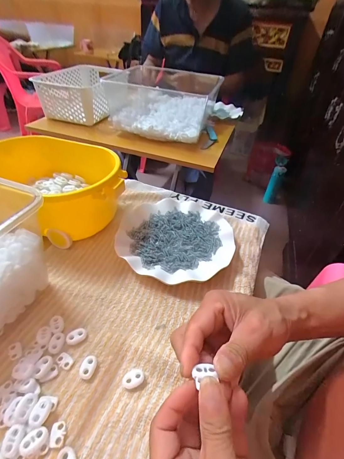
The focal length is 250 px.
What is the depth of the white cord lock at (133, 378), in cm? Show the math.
Opposite edges: (122, 379), (144, 379)
True span ≈ 2.3 cm
Apparent span = 144 − 122 = 22 px
Distance from the camera = focal length × true span ÷ apparent span = 250 × 2.3 ÷ 22 = 26.1 cm
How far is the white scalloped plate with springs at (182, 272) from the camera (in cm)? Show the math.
Opposite edges: (114, 242), (235, 242)
True span ≈ 19.8 cm
Apparent span = 235 − 114 = 121 px
Distance from the camera = focal length × true span ÷ apparent span = 250 × 19.8 ÷ 121 = 40.9 cm
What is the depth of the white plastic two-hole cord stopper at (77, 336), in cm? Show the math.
Opposite edges: (66, 342), (86, 331)
True span ≈ 2.7 cm
Apparent span = √((86 − 66)² + (342 − 331)²) = 23 px
Distance from the camera = focal length × true span ÷ apparent span = 250 × 2.7 ÷ 23 = 29.3 cm
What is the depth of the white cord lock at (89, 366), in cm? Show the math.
Opposite edges: (92, 355), (83, 379)
True span ≈ 2.8 cm
Apparent span = √((92 − 83)² + (379 − 355)²) = 26 px
Distance from the camera = focal length × true span ÷ apparent span = 250 × 2.8 ÷ 26 = 26.9 cm
